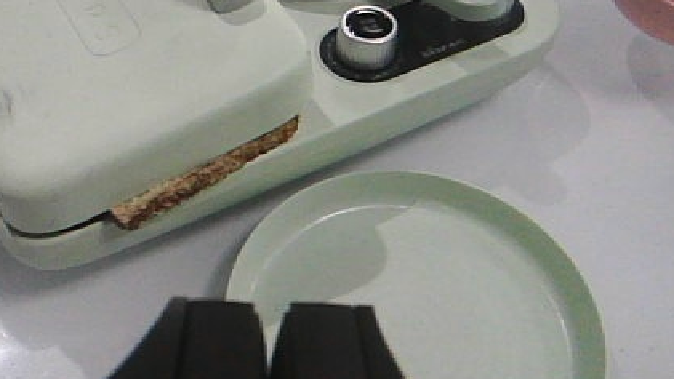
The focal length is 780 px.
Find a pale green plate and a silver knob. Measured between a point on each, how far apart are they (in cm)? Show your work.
Pale green plate: at (487, 314), depth ≈ 40.4 cm
Silver knob: at (365, 34), depth ≈ 43.1 cm
Difference in the image plane ≈ 16.0 cm
Depth difference = 43.1 − 40.4 = 2.7 cm
Total distance = √(difference in the image plane² + depth difference²) = √(16.0² + 2.7²) = 16.2 cm
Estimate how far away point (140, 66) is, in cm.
36.7
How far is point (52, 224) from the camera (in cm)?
35.1
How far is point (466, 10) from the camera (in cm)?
41.2
